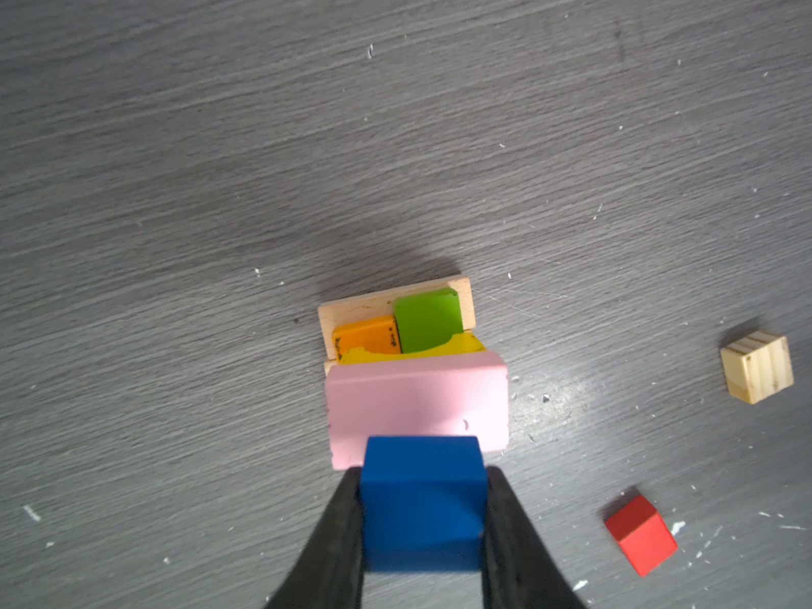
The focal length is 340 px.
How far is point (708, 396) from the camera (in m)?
0.21
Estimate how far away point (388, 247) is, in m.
0.18
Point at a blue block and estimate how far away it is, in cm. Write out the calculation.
Position in the image: (424, 476)
Opposite edges: (362, 503), (486, 503)
Span in the image = 486 − 362 = 124 px
Real span ≈ 2.8 cm
Distance = focal length × real span ÷ span in the image = 340 × 2.8 ÷ 124 = 7.7 cm
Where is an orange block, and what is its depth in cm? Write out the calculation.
Position in the image: (373, 335)
Opposite edges: (333, 343), (397, 334)
Span in the image = √((397 − 333)² + (343 − 334)²) = 65 px
Real span ≈ 2.8 cm
Distance = focal length × real span ÷ span in the image = 340 × 2.8 ÷ 65 = 14.6 cm
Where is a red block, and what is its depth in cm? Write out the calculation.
Position in the image: (638, 529)
Opposite edges: (622, 549), (663, 519)
Span in the image = √((663 − 622)² + (549 − 519)²) = 51 px
Real span ≈ 2.9 cm
Distance = focal length × real span ÷ span in the image = 340 × 2.9 ÷ 51 = 19.3 cm
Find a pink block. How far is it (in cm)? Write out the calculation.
Position in the image: (441, 395)
Opposite edges: (327, 418), (508, 401)
Span in the image = √((508 − 327)² + (418 − 401)²) = 182 px
Real span ≈ 5.9 cm
Distance = focal length × real span ÷ span in the image = 340 × 5.9 ÷ 182 = 11.0 cm
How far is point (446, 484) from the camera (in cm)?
7.6
